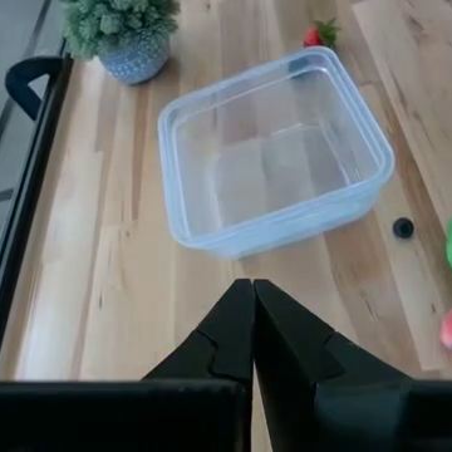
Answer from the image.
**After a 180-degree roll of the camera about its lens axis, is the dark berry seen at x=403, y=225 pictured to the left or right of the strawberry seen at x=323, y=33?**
Left.

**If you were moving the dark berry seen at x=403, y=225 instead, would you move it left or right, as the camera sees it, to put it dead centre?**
Left.

